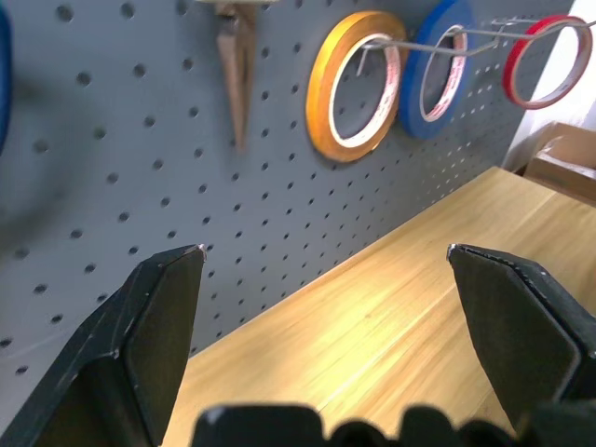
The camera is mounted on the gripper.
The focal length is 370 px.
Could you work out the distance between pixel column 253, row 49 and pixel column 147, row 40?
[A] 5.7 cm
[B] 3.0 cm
A
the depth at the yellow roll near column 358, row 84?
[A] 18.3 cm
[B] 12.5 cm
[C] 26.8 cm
C
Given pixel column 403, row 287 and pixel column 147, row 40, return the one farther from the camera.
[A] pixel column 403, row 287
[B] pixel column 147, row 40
A
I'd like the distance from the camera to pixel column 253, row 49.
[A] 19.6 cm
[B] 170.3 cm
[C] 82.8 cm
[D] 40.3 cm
A
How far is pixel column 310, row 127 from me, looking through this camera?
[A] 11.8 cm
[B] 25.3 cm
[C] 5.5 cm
B
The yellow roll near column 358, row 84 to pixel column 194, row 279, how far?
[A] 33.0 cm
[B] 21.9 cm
B
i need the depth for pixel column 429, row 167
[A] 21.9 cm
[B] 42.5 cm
B
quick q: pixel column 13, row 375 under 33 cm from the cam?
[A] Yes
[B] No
A
